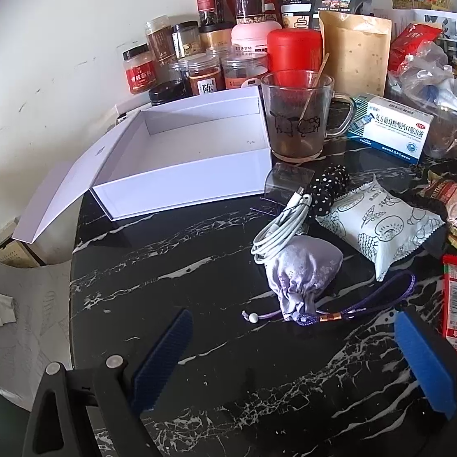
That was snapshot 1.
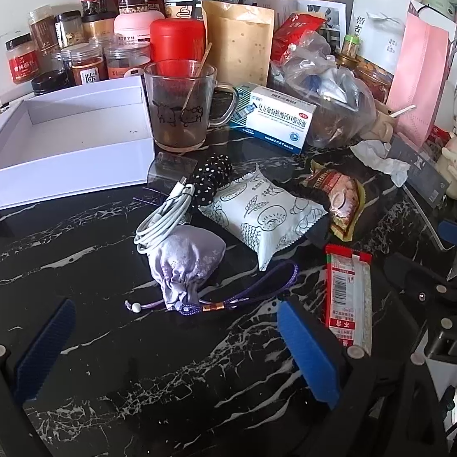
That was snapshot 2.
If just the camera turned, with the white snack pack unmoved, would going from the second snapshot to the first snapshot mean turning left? yes
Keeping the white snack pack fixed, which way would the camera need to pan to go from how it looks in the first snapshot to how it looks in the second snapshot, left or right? right
